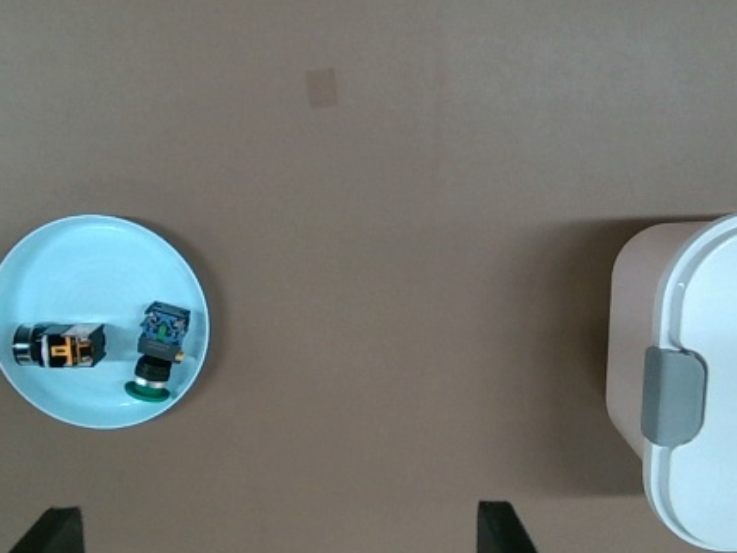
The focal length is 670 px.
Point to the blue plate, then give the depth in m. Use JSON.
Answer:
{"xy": [98, 258], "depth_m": 0.550}

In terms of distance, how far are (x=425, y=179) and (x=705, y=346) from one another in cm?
24.2

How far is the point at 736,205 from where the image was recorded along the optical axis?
1.914 ft

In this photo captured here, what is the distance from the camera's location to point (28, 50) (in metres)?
0.514

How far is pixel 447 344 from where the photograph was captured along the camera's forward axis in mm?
589

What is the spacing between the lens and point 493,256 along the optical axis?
576 mm

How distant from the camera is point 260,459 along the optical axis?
59.6 centimetres

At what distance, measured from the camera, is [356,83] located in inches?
21.23

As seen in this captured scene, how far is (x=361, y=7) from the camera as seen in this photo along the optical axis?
0.528m

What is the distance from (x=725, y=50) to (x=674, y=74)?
0.150 ft

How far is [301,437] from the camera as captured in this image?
0.595 metres

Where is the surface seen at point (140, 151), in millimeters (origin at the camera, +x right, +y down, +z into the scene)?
(-189, -103, 536)

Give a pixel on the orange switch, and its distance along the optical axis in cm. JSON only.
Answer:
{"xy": [57, 349], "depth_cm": 52.5}

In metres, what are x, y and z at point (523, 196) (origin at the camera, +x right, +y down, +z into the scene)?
(0.129, -0.067, 0.568)

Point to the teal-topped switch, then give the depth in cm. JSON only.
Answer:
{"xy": [160, 349], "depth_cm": 53.9}

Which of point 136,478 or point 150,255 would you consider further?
point 136,478

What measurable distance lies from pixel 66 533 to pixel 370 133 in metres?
0.450

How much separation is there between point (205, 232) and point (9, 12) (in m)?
0.233

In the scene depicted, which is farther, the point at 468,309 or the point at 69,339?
the point at 468,309

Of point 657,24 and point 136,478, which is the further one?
point 136,478
